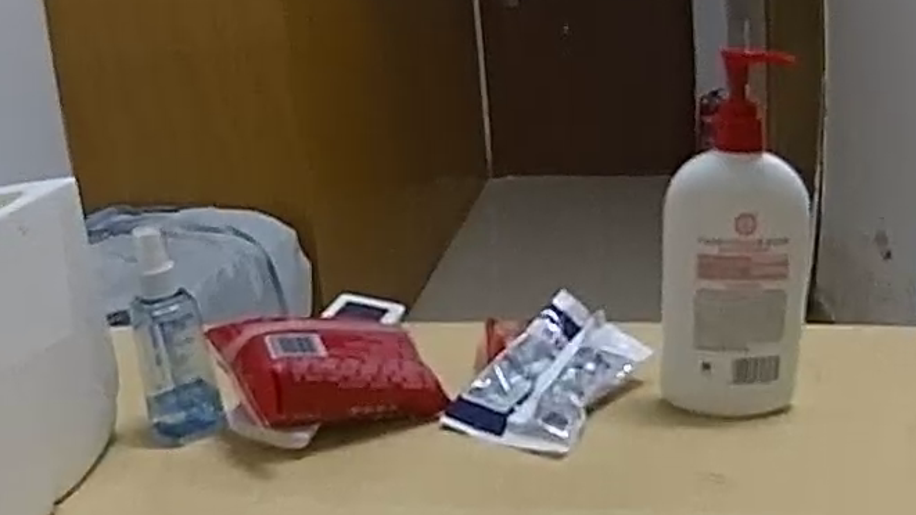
### If the image were cropped to keep only x >= width / 2, would the red wipes pack be cut out?
Yes

### If the wrist turned the camera away from the red wipes pack, would it be turning right or left?
Right

